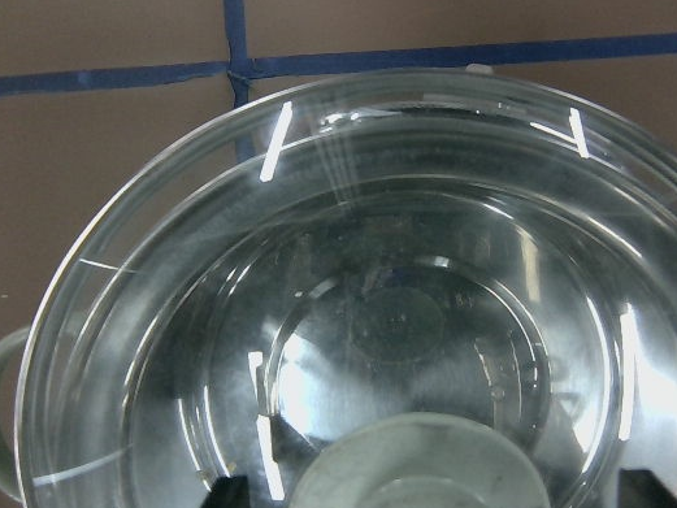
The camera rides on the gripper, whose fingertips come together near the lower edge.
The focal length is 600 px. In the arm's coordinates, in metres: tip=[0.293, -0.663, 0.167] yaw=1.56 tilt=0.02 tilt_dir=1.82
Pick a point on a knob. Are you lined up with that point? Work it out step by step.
Knob: at (413, 502)
Going straight down, the gripper lands at: (429, 485)
Gap right in the image ≈ -0.005 m
Gap up in the image ≈ 0.005 m, ignoring height (the point only appears below the landing spot because of the viewpoint)
Image right, in the arm's axes = (cos(yaw), sin(yaw)) = (cos(1.56), sin(1.56)) = (0.011, 1.000)
Image up, in the arm's axes = (-sin(yaw), cos(yaw)) = (-1.000, 0.011)
Move = gap right × image right + gap up × image up = -0.005 × (0.011, 1.000) + 0.005 × (-1.000, 0.011) = (-0.005, -0.005) m
Goal = tip + move = (0.293, -0.663) + (-0.005, -0.005) = (0.288, -0.668) m
Length of the move = √((-0.005)² + (-0.005)²) = 0.007 m
Lined up (within 0.02 m)? 0.007 < 0.02, so yes
